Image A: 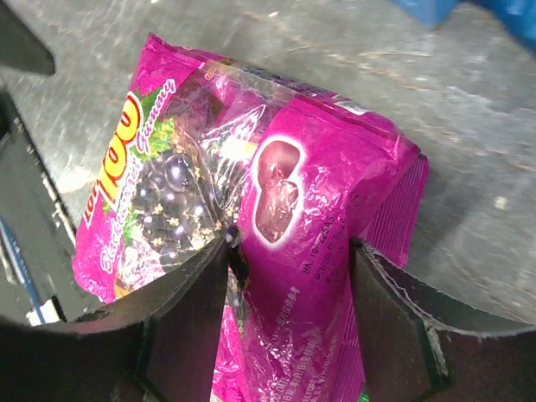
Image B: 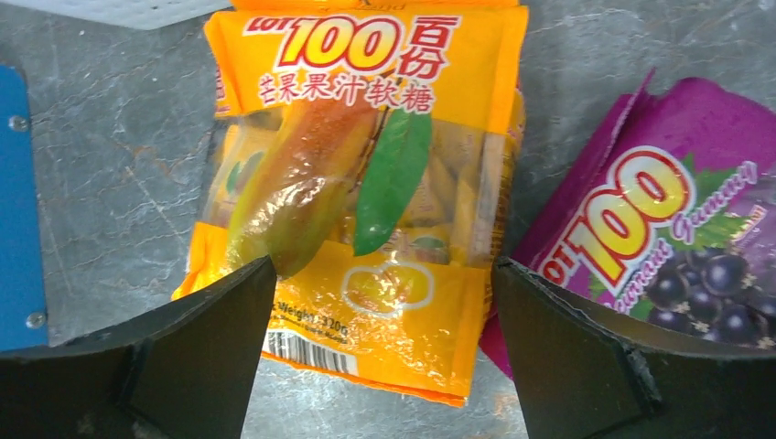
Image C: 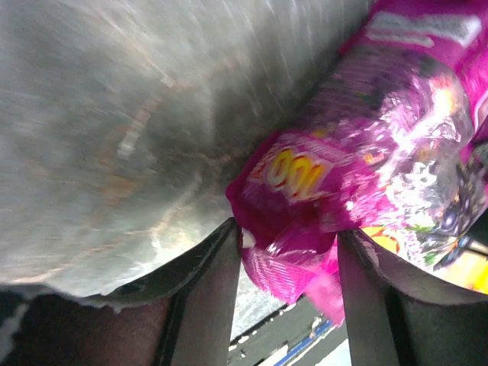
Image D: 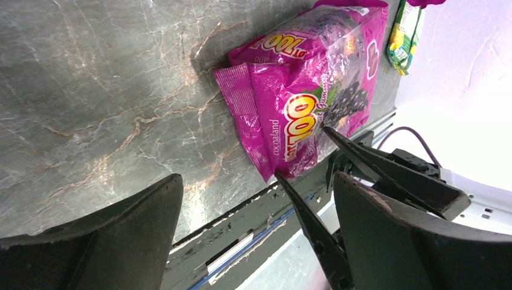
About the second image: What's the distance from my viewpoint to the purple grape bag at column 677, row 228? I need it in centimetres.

14.3

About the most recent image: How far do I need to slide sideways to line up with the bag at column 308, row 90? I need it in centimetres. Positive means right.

+3.9

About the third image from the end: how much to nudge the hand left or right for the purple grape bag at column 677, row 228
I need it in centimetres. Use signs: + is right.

+10.8

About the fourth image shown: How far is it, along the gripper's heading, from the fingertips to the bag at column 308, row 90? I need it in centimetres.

7.6

